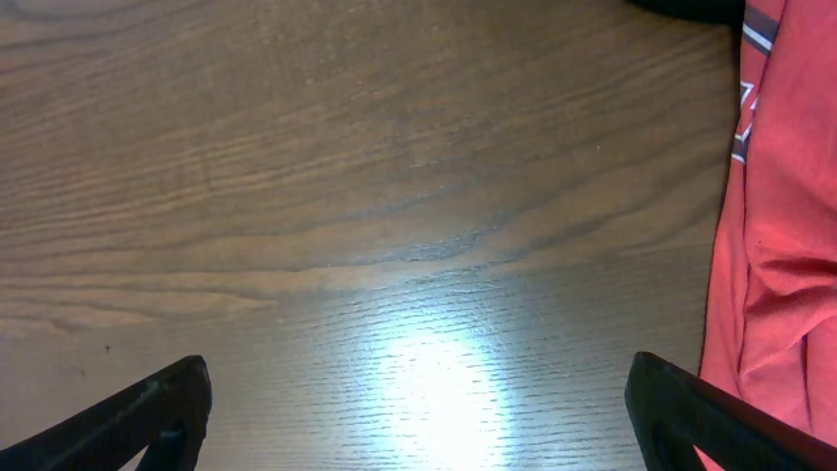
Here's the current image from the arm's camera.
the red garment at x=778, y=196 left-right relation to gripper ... right
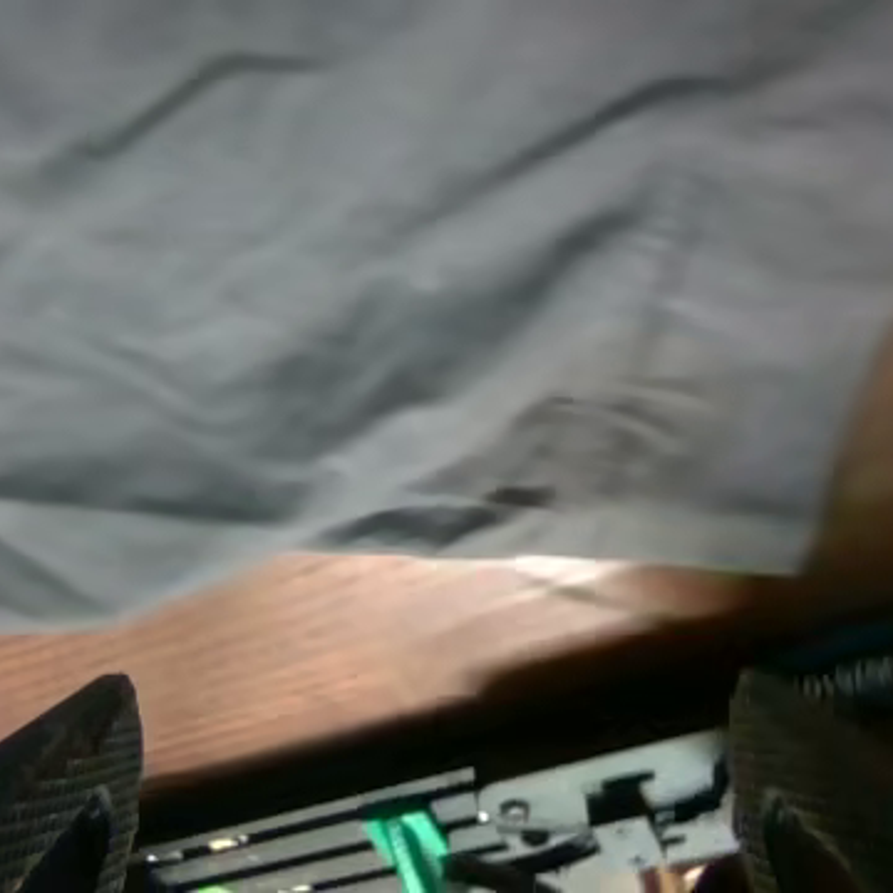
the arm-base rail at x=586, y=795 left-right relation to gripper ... right
